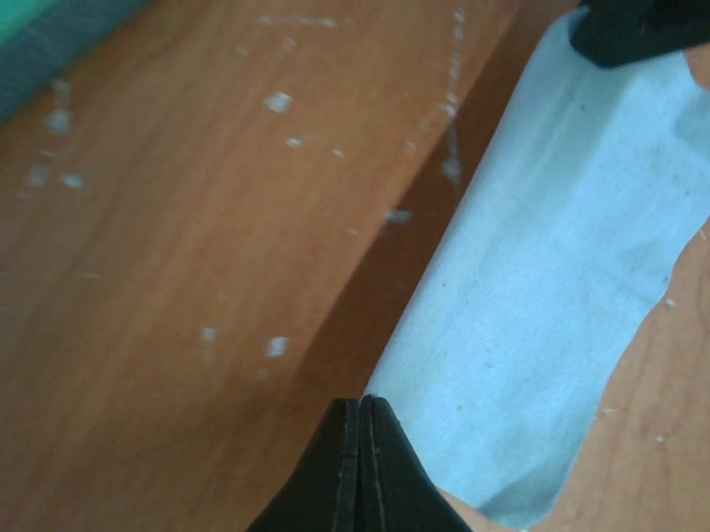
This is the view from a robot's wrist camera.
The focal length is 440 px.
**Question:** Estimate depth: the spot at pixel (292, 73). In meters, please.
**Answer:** 0.123m.

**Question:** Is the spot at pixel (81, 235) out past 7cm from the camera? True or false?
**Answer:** True.

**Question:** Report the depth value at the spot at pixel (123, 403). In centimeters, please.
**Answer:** 11.3cm.

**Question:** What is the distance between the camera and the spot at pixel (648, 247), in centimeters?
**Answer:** 12.0cm.

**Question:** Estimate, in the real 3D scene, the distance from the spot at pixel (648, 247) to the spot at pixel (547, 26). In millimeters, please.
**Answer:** 72mm.

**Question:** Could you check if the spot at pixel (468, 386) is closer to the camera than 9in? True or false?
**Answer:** True.

